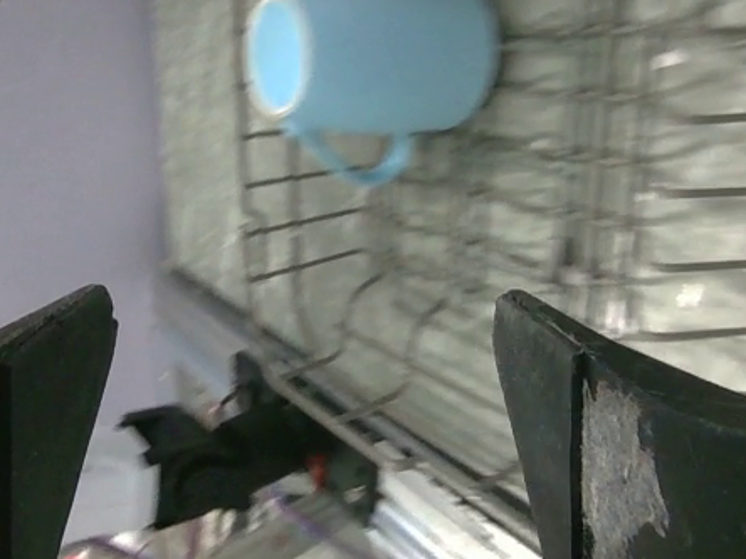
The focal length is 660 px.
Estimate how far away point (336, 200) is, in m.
0.474
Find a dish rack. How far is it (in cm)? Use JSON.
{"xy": [649, 177], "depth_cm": 29.2}
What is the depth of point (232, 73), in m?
0.556
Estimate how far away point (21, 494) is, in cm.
10.1
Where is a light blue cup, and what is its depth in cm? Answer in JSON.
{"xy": [388, 54], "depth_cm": 30.0}
